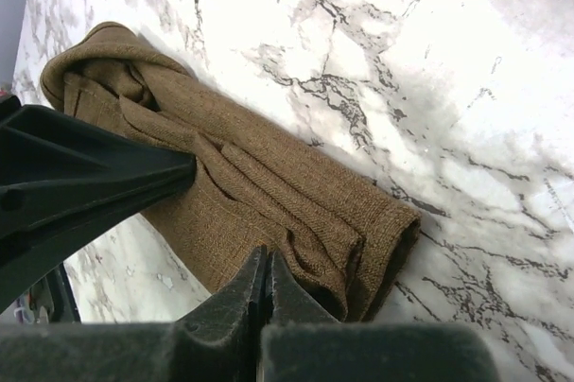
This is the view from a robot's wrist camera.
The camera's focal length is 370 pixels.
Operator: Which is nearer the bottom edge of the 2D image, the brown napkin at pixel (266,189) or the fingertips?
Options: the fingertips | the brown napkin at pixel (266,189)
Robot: the fingertips
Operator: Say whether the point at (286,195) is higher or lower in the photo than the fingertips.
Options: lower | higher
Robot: higher
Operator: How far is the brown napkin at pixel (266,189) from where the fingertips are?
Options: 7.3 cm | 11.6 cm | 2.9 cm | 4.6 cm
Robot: 2.9 cm
